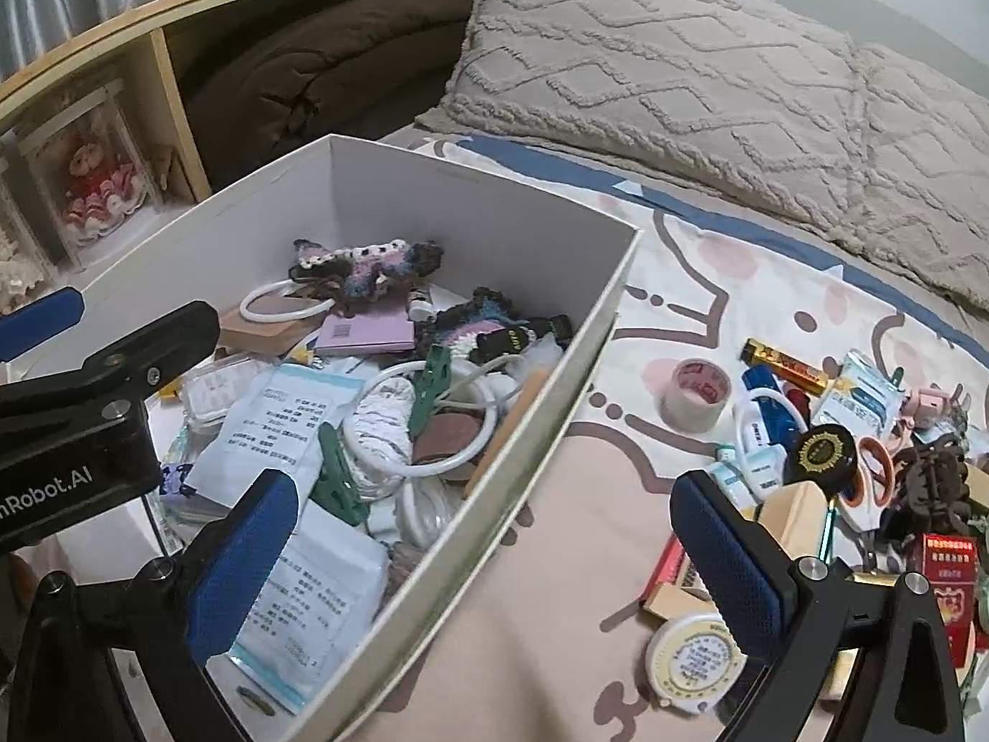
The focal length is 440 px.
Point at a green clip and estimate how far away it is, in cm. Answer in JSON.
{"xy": [436, 375], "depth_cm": 24.6}
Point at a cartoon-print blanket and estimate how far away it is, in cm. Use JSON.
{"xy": [531, 689], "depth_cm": 17.1}
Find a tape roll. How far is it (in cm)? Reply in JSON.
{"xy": [698, 389], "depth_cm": 27.4}
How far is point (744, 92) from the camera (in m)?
0.459
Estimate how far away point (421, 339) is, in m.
0.285
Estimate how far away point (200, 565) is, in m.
0.064
